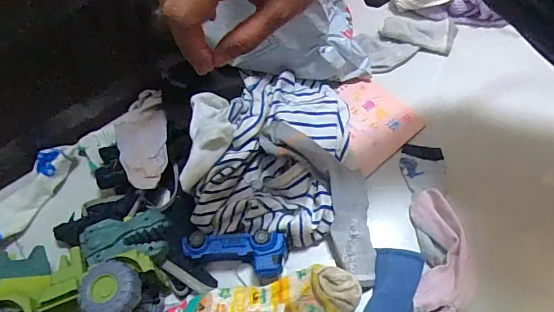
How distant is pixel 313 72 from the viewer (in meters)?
0.639

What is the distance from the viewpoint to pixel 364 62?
644mm

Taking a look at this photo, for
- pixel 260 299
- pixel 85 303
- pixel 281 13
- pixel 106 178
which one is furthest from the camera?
pixel 106 178

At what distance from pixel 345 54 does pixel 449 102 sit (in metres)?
0.174

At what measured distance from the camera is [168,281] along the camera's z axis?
51.2 cm

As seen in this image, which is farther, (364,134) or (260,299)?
(364,134)

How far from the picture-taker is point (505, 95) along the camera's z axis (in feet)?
2.074

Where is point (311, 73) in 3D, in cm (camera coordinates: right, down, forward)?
(5.3, -12.5, 64.2)

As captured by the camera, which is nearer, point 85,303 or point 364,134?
point 85,303

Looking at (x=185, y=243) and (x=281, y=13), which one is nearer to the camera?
(x=281, y=13)

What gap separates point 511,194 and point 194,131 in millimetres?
468

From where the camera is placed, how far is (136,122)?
606mm

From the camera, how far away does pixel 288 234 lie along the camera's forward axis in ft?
1.643

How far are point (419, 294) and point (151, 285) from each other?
0.320 meters

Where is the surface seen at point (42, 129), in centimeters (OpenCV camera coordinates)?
(-34.4, -3.9, 61.6)

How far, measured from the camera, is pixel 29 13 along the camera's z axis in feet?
1.671

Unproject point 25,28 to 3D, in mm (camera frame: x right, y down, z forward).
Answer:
(-312, -158, 523)

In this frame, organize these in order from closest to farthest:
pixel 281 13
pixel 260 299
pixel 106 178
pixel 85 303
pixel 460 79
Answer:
pixel 281 13 → pixel 85 303 → pixel 260 299 → pixel 106 178 → pixel 460 79

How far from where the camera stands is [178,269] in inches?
20.01

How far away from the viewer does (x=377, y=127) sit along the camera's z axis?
61.2cm

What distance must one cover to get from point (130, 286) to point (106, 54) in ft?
1.053

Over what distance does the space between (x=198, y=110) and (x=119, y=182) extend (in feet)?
0.485

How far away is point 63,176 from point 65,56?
0.548 feet
